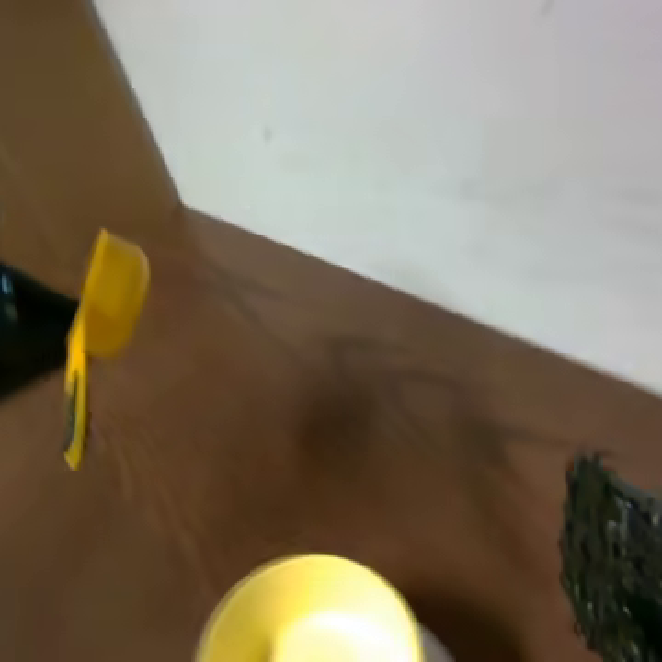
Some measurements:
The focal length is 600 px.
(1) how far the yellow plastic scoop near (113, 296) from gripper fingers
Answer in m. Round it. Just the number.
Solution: 0.21
